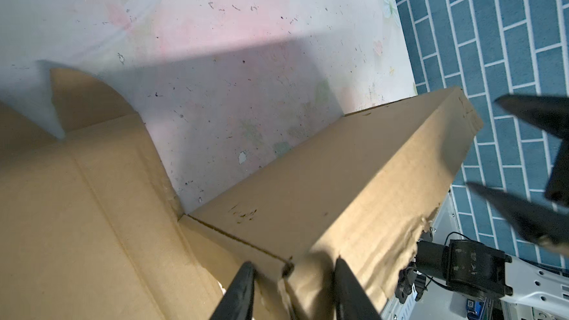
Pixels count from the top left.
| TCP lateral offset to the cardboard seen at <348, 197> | right by 1.2 inches |
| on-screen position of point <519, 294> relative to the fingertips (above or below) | below |
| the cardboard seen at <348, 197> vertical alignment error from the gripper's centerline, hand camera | up by 0.5 inches |
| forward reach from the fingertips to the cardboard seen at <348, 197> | 1.1 inches |
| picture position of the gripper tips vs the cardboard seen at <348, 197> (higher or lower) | lower |
